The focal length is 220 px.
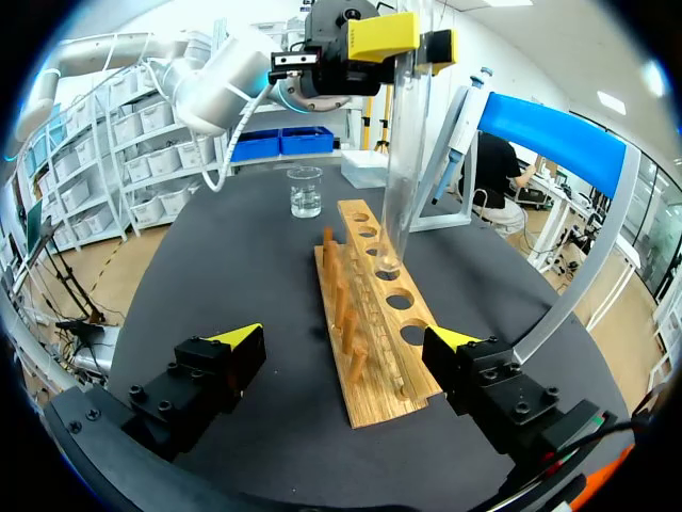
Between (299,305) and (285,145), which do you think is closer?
(299,305)

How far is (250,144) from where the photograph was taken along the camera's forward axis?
58.47 inches

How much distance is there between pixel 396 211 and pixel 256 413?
0.669ft

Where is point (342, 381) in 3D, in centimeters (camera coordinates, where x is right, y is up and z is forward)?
(-0.3, -11.6, 17.3)

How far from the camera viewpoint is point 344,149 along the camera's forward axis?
181.3cm

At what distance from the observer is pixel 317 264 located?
0.300m

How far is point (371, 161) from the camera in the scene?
0.523 meters

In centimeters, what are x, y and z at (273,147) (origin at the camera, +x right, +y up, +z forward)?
(-55.7, 78.5, 155.3)

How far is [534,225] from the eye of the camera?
2.139 metres

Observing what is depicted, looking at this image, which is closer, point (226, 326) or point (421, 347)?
point (421, 347)

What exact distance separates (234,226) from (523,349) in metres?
0.487

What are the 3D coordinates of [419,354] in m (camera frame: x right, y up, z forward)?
(0.046, -0.065, 0.123)

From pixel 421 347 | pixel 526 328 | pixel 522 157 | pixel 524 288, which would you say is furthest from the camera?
pixel 522 157

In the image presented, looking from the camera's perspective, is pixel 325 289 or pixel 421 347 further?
pixel 325 289

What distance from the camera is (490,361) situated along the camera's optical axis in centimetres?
6.2

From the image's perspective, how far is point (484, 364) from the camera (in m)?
0.062

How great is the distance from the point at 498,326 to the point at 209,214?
0.555 m

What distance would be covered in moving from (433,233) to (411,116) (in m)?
0.325

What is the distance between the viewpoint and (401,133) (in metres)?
0.107

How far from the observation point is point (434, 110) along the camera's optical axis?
214.4 cm

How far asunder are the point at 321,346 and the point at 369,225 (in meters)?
0.136

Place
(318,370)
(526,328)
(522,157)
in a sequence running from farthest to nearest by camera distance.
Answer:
(522,157)
(526,328)
(318,370)

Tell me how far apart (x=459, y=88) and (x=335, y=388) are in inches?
17.40
